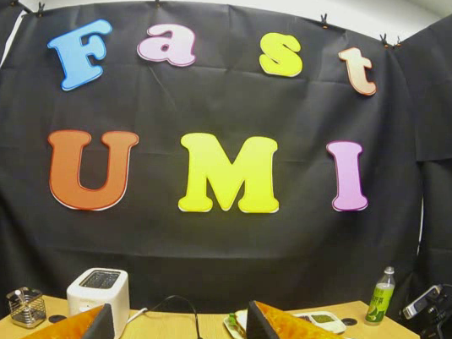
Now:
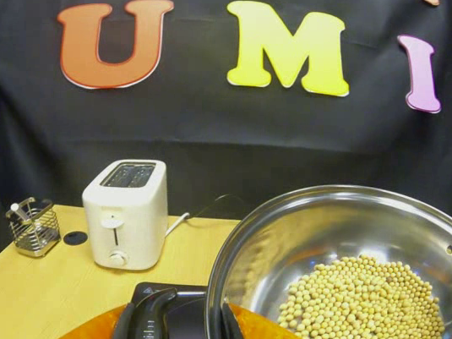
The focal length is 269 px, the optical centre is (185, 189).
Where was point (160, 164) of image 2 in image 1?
[123, 273]
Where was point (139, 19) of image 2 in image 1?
[112, 150]
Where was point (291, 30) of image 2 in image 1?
[231, 159]
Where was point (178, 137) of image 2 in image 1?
[139, 252]
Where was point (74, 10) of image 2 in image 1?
[61, 134]
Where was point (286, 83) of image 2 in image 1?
[225, 207]
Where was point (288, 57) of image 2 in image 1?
[227, 184]
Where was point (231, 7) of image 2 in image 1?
[183, 140]
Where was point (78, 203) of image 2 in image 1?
[61, 295]
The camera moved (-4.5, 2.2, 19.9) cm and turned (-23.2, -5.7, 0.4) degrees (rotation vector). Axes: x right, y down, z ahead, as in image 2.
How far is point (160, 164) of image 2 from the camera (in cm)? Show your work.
In image 1: (123, 273)
Lens distortion: too large to triangulate
Depth ≈ 53.5 cm
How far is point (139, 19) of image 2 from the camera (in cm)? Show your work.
In image 1: (112, 150)
Lens distortion: too large to triangulate
Depth ≈ 54.3 cm
